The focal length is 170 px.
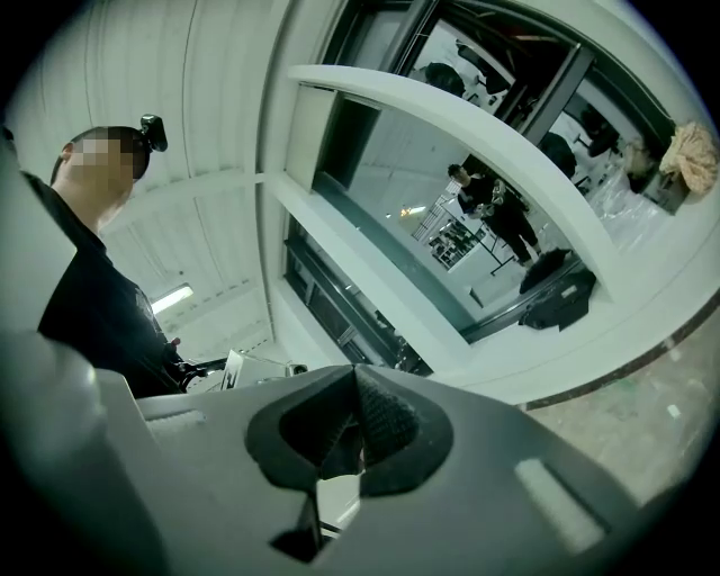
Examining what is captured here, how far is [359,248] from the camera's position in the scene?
1.014m

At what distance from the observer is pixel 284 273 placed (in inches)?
100.58

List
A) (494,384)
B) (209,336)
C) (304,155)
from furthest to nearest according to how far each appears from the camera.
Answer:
(209,336) > (304,155) > (494,384)

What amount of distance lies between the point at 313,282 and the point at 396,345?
120.4 cm

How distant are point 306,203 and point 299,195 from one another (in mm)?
119

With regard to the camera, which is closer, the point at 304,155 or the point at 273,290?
the point at 304,155

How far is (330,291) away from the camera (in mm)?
1842

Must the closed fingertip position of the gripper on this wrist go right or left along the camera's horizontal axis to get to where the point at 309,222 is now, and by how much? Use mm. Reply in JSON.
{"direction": "left", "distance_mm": 335}

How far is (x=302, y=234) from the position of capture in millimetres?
2046

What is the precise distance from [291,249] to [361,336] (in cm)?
132.7

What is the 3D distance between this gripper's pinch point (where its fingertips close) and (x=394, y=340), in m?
1.741

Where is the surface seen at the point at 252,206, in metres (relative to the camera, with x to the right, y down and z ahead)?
(-1.062, -0.768, 1.471)

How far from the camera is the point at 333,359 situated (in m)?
2.104

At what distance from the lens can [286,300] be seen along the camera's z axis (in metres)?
2.385

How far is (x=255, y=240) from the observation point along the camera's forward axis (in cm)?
183.5

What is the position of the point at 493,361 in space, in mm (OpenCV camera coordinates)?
(660, 387, 652)

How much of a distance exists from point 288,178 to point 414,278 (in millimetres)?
1305

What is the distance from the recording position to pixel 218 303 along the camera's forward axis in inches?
85.08

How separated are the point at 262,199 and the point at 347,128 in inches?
41.42

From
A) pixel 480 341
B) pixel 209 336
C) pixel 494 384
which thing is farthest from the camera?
pixel 209 336

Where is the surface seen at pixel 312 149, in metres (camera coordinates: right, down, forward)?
(-0.316, -0.926, 0.978)

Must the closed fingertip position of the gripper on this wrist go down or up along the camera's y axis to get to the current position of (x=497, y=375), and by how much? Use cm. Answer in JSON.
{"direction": "down", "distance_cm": 37.6}

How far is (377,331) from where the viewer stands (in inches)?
67.84

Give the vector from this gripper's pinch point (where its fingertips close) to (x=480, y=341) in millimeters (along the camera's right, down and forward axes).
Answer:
(743, 300, 747)

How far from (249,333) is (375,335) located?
3.361 meters

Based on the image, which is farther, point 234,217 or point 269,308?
point 269,308

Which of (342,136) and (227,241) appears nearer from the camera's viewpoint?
(342,136)
